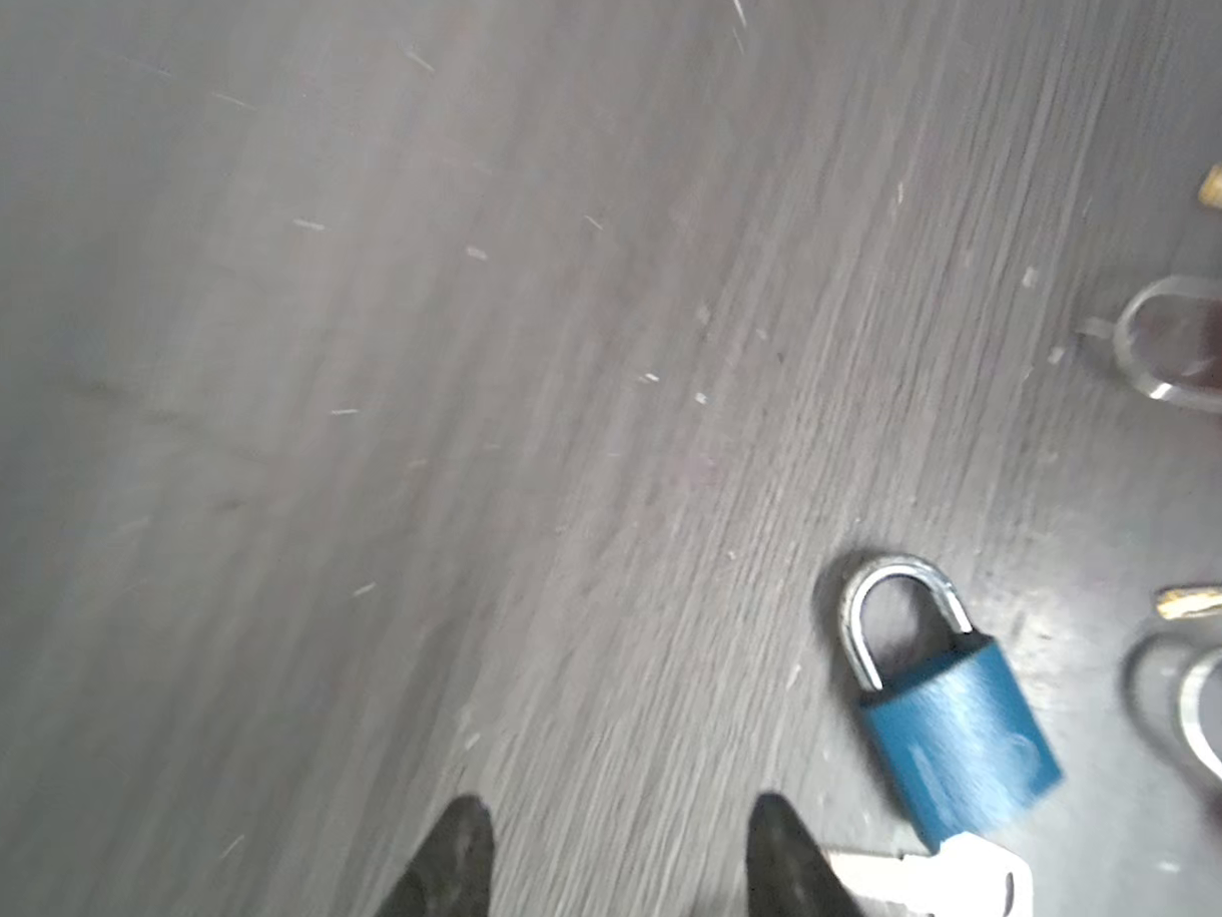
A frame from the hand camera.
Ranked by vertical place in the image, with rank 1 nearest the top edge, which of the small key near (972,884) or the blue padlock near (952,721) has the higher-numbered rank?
The small key
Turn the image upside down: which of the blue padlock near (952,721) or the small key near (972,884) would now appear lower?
The blue padlock
